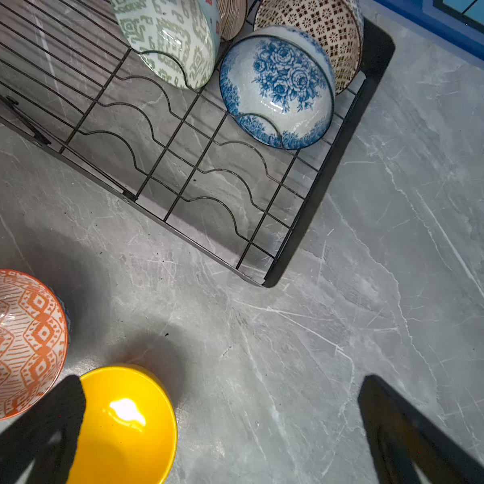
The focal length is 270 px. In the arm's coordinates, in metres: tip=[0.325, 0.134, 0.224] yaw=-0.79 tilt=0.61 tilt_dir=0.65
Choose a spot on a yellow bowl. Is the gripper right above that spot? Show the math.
Yellow bowl: at (125, 423)
Going straight down, the gripper lands at: (206, 310)
Offset right in the image ≈ -0.080 m
Offset up in the image ≈ -0.101 m
Image right, in the arm's axes = (cos(yaw), sin(yaw)) = (cos(-0.79), sin(-0.79)) = (0.704, -0.710)
Image up, in the arm's axes = (-sin(yaw), cos(yaw)) = (0.710, 0.704)
Move = offset right × image right + offset up × image up = -0.080 × (0.704, -0.710) + (-0.101) × (0.710, 0.704) = (-0.128, -0.014) m
Goal = tip + move = (0.325, 0.134) + (-0.128, -0.014) = (0.197, 0.120) m
Distance to move = √((-0.128)² + (-0.014)²) = 0.129 m
Lined up (within 0.02 m)? 0.129 ≥ 0.02, so no
